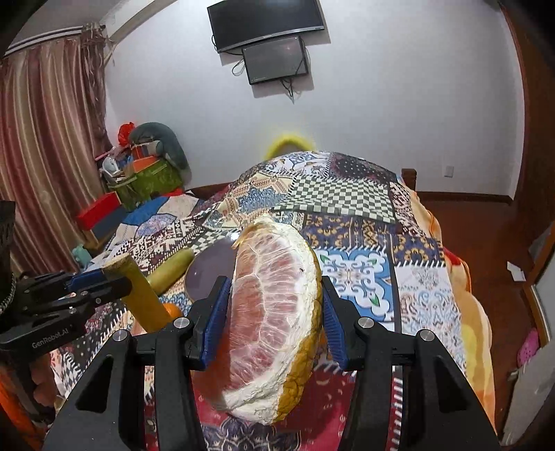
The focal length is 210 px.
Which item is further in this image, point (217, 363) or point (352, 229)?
point (352, 229)

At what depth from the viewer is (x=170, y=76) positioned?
4.083 feet

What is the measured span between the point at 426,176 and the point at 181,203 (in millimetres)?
1666

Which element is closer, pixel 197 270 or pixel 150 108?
pixel 197 270

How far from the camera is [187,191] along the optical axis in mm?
1099

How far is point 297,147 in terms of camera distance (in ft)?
4.64

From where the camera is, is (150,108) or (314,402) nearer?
(314,402)

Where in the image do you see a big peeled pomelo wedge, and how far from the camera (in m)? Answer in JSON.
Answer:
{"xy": [271, 312], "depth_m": 0.092}

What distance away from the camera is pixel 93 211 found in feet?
2.82

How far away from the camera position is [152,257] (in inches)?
15.13

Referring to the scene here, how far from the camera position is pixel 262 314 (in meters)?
0.09

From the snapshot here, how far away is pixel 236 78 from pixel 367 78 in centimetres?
87.8

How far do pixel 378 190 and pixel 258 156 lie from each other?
1174 millimetres

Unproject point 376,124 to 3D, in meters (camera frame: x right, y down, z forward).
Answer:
(0.702, -0.702, 1.179)

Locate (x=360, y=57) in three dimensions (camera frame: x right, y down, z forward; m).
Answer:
(0.561, -1.077, 0.930)

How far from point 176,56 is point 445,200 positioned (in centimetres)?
242.9

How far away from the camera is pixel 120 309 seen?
26.9cm

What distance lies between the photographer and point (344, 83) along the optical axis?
1.07m
